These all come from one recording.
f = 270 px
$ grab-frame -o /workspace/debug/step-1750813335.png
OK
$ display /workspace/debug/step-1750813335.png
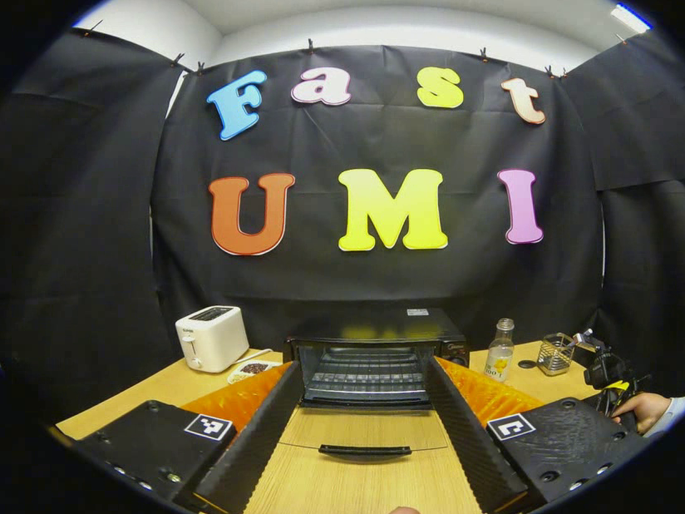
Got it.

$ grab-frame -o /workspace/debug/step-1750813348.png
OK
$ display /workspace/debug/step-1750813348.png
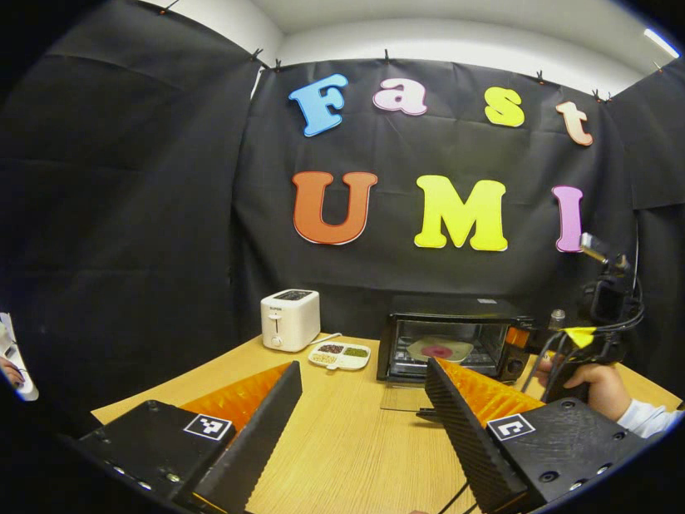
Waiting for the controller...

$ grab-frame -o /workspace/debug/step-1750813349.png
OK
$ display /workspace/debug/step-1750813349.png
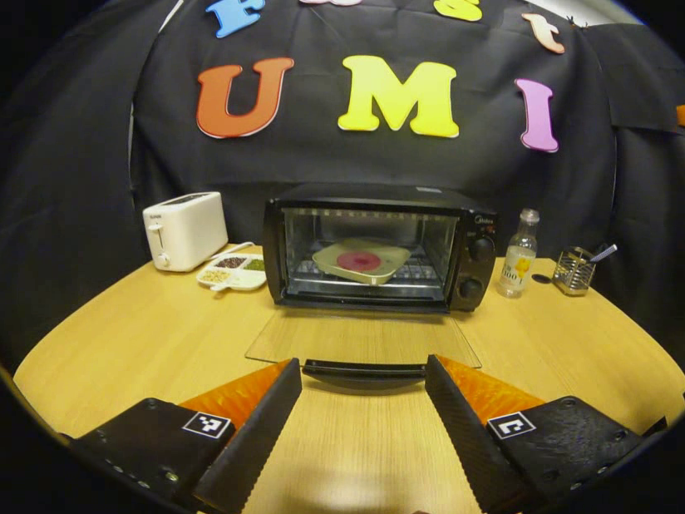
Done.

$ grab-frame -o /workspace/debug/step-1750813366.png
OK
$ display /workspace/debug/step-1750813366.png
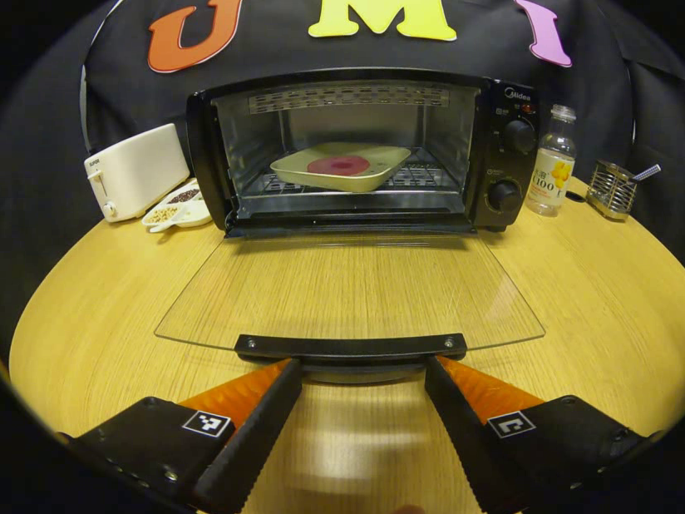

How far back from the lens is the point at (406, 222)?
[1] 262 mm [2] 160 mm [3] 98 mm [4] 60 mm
[1]
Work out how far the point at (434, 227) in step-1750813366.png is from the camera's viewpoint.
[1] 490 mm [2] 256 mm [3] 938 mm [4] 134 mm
[2]
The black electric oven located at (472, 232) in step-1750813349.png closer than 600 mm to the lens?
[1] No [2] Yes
[2]
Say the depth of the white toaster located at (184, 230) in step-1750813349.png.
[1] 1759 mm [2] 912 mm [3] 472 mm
[3]
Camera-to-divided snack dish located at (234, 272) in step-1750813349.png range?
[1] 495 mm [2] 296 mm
[1]
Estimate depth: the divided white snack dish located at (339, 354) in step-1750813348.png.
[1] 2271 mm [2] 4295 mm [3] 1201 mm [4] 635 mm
[4]
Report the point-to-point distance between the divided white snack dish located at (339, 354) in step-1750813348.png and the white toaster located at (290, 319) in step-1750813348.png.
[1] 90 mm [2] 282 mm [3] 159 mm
[3]
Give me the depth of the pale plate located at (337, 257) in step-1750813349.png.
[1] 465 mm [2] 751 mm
[1]
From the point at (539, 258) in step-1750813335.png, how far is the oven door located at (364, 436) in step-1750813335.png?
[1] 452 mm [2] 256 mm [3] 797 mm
[3]
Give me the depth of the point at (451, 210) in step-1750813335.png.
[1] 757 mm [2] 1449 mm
[1]
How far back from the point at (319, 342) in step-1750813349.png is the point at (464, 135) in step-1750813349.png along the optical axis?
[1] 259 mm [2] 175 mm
[1]
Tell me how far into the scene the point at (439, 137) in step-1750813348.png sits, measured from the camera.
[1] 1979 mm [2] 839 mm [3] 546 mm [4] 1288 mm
[2]
